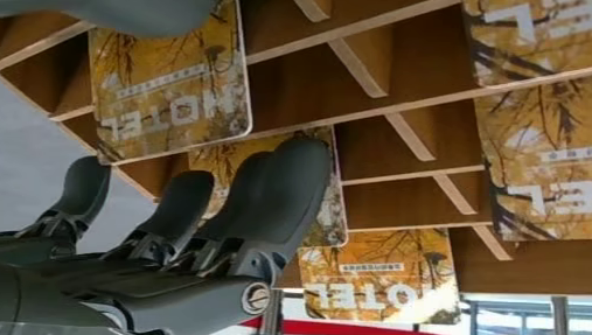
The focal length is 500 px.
Estimate depth: the spot at (495, 84).
Options: 3.4 cm | 9.8 cm | 5.7 cm | 16.8 cm
-> 9.8 cm
Now find how far the spot at (495, 84) is from the spot at (126, 139).
Options: 8.8 cm | 14.5 cm
-> 8.8 cm
What depth does the camera see the spot at (172, 139) at?
Options: 12.5 cm | 21.0 cm
-> 12.5 cm
Please estimate how far the spot at (346, 106) lies from the spot at (172, 139).
Options: 1.0 cm | 2.1 cm | 4.5 cm | 9.7 cm
-> 4.5 cm
what is distance of the spot at (346, 106) to the camera
Options: 26.3 cm | 13.2 cm
-> 13.2 cm
How far away from the viewer does the spot at (225, 4) sit?
Options: 20.3 cm | 11.7 cm
-> 11.7 cm
